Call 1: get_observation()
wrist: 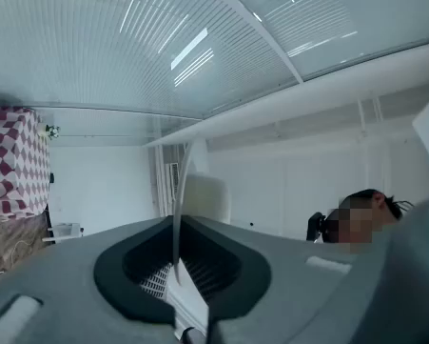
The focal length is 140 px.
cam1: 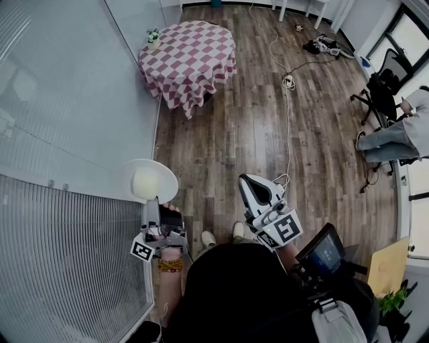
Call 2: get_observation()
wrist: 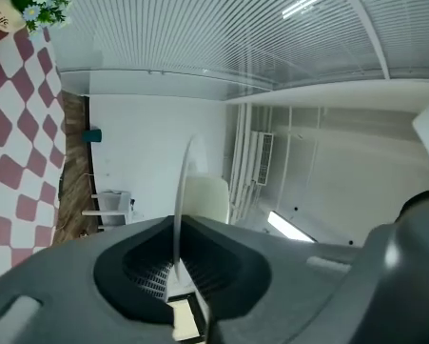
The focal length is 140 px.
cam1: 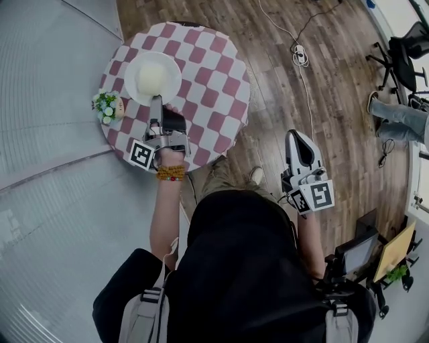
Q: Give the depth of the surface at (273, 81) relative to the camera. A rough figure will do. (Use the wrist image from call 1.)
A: Approx. 0.98 metres
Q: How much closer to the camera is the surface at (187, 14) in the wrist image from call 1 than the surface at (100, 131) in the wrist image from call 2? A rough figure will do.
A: 1.41 metres
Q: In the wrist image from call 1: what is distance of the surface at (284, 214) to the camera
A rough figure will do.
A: Approx. 2.28 metres
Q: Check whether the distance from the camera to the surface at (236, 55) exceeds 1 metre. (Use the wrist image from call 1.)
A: Nope
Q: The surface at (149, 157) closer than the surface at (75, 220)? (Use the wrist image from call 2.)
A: Nope
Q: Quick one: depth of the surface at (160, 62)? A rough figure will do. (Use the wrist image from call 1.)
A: Approx. 0.56 metres
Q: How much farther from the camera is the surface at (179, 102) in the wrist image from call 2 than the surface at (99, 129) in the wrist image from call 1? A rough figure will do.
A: 0.83 metres
